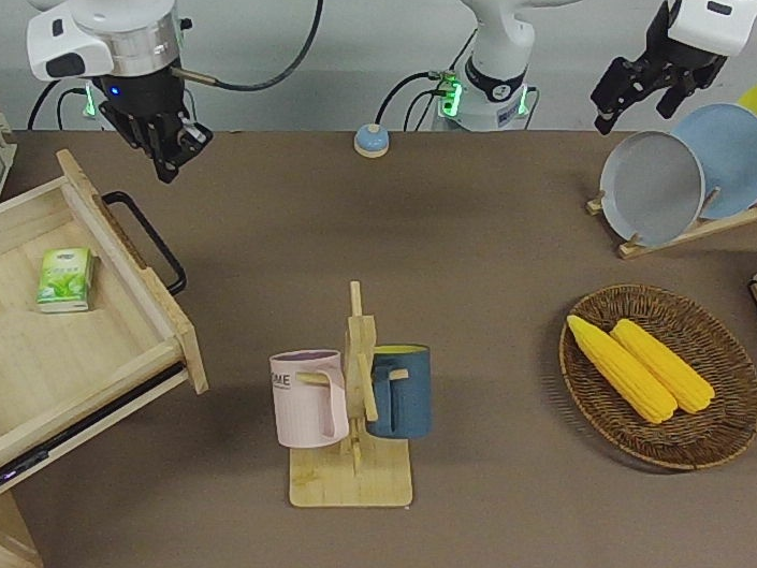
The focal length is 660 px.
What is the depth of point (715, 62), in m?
0.739
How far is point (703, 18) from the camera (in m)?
0.603
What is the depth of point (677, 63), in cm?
68.3
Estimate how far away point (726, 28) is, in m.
0.598
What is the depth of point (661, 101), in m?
0.805
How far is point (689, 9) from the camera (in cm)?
60.8
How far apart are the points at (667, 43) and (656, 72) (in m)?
0.041
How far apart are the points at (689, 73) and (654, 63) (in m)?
0.054
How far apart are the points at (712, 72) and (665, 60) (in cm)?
11.0
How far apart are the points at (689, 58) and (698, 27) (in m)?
0.081
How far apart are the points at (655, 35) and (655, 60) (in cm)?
2.5
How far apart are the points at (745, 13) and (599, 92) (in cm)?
16.0
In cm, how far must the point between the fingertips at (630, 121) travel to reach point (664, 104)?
4.7
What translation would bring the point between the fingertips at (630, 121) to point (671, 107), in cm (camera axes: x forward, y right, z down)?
-0.8, 4.5, -1.5
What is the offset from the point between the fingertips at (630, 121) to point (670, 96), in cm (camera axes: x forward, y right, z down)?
-1.1, 4.2, -2.9
